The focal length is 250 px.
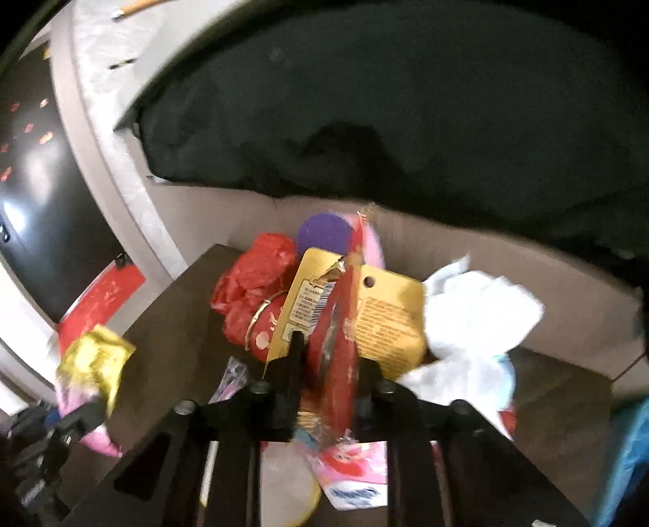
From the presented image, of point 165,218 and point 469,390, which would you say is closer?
point 469,390

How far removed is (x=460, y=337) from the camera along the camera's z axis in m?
0.12

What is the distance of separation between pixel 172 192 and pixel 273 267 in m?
0.37

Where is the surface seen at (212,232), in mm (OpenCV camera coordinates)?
(-194, -76, 403)

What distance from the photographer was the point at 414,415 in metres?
0.07

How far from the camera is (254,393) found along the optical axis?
7.7 centimetres

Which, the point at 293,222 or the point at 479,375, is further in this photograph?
the point at 293,222

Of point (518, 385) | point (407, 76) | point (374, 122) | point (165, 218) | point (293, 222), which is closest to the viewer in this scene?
point (407, 76)

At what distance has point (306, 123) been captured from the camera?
5.73 inches

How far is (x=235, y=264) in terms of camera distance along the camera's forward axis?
213 millimetres

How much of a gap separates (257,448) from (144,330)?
313mm

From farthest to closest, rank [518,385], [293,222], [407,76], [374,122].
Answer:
[293,222]
[518,385]
[374,122]
[407,76]

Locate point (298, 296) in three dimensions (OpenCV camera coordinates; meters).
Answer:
(-0.017, 0.014, 0.168)

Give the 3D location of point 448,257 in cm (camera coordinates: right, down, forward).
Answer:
(9.8, -1.4, 18.1)

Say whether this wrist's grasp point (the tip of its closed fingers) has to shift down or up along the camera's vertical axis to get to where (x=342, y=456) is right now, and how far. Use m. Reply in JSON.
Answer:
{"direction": "down", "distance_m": 0.067}

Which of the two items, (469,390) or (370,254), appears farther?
(370,254)

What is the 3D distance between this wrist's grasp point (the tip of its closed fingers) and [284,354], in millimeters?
47

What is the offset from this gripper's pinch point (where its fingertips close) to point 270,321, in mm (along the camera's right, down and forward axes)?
(-39, -4, 43)

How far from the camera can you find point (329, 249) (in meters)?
0.20

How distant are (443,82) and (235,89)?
0.16 meters

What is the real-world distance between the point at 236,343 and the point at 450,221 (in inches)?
7.95

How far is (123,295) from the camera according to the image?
4.008 feet

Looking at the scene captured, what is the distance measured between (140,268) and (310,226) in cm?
60.7

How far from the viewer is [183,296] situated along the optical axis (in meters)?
0.31

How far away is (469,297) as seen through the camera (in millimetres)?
128

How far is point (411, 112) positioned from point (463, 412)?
0.14m

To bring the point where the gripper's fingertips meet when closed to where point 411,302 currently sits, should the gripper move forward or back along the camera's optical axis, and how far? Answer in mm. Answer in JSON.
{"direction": "forward", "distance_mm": 24}
